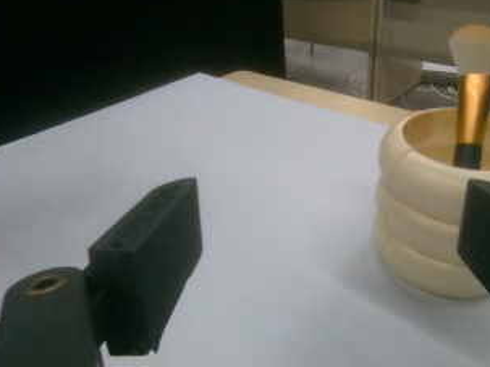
What sign is the makeup brush at (479, 47)'s horizontal offset from centre if rightward counts as positive, positive or negative?
A) positive
B) negative
=> A
To slide the makeup brush at (479, 47) away from the centre of the photo, which side of it should you push on, left or right?
A) right
B) left
=> B
If every pixel's y were replaced by height minus y, which side would the gold ferrule at (477, 84) land on, left or right?
A) right
B) left
=> A
